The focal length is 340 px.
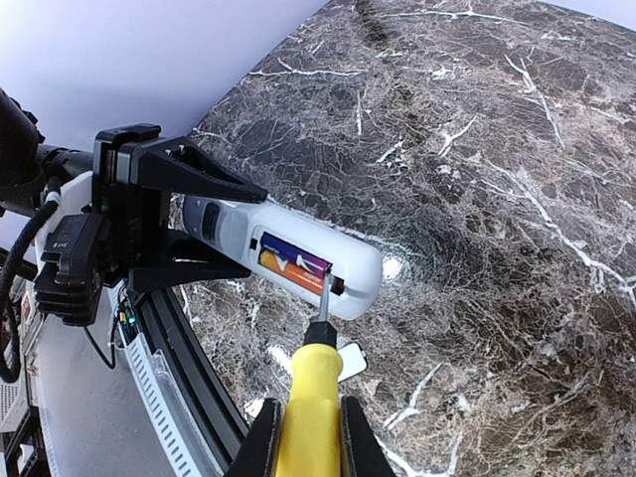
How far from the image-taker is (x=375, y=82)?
17.25 inches

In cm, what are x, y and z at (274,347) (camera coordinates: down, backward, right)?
(11.0, -33.6, -3.5)

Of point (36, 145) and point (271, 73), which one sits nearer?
point (36, 145)

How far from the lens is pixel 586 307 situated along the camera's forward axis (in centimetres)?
20.8

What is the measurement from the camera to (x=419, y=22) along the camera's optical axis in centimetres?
45.9

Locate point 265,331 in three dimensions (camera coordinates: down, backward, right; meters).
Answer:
(0.097, -0.348, -0.045)

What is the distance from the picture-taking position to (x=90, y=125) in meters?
0.54

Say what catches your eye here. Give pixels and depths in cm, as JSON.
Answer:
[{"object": "yellow-handled screwdriver", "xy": [310, 398], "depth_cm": 9.3}, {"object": "remote", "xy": [299, 253], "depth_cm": 18.4}]

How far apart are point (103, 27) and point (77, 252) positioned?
1.953 ft

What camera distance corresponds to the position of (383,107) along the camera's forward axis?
410 mm

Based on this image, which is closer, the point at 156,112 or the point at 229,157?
the point at 229,157

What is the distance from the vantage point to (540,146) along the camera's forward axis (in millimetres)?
283

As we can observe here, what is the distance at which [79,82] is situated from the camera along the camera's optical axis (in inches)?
19.18

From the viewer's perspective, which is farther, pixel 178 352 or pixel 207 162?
pixel 178 352

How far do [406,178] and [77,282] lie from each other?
317 millimetres

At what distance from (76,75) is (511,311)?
733mm

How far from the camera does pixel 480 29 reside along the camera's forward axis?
0.39m

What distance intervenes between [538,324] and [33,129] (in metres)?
0.39
